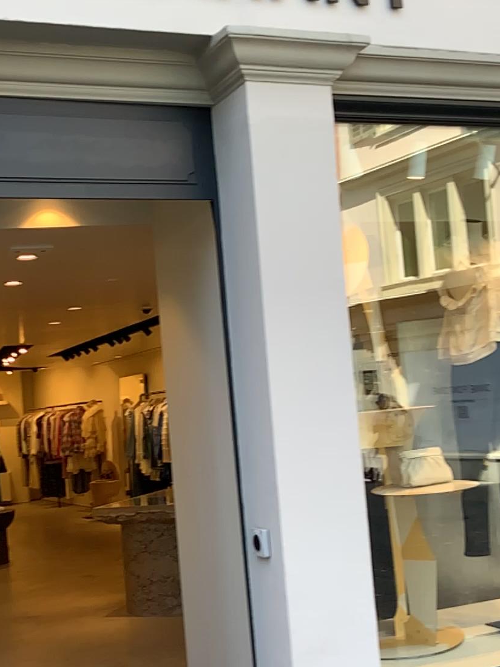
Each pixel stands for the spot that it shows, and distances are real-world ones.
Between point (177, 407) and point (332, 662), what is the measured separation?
3.59ft

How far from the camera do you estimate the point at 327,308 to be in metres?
3.08

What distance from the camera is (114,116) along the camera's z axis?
308 centimetres

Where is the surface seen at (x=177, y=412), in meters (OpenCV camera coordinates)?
(-0.27, 0.29, 3.59)

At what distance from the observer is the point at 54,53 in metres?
2.93

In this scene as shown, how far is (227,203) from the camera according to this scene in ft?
10.5

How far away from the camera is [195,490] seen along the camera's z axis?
3.54m

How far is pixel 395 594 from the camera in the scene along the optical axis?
382 cm

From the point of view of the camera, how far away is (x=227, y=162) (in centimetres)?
318

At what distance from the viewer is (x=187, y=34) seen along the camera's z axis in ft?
9.65

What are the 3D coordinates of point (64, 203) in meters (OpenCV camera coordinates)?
(-0.61, -0.43, 3.15)

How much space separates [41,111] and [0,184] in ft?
0.86

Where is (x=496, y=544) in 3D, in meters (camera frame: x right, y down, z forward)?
(1.19, 1.02, 4.76)

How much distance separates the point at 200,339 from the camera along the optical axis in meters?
3.50

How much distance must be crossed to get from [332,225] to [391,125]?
553 millimetres
